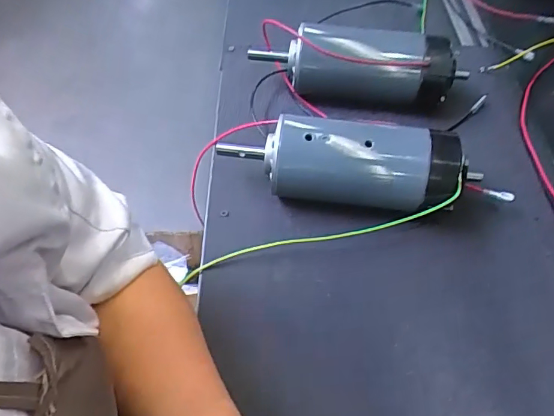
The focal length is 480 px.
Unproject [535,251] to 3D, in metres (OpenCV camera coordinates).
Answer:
(0.224, 0.038, 0.416)

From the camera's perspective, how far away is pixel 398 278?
400mm

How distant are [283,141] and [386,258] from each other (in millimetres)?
133

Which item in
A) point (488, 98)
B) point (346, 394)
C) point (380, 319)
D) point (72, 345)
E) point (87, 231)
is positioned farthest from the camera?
point (488, 98)

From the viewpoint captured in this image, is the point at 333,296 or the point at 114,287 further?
the point at 333,296

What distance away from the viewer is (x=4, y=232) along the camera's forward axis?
0.518 feet

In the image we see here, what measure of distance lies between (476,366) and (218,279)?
0.210 metres

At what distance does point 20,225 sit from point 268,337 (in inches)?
9.31

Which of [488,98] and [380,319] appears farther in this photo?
[488,98]

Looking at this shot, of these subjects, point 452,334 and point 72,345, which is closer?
point 72,345

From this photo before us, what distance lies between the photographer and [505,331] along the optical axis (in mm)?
373

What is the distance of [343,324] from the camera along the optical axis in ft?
1.221

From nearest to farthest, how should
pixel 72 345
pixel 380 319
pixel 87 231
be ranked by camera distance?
pixel 72 345 < pixel 87 231 < pixel 380 319

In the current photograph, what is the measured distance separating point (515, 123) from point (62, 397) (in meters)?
0.495

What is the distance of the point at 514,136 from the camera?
50.0cm

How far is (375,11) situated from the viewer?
600 mm

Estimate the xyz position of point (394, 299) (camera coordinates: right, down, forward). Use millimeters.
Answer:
(94, 73, 387)

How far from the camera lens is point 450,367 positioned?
0.356m

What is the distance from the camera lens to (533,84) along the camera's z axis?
1.843 ft

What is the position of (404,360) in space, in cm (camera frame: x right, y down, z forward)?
(9.5, 11.4, 35.6)

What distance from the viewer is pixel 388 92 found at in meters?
0.505

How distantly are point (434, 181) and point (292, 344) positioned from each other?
177 mm

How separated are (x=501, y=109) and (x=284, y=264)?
0.306 metres
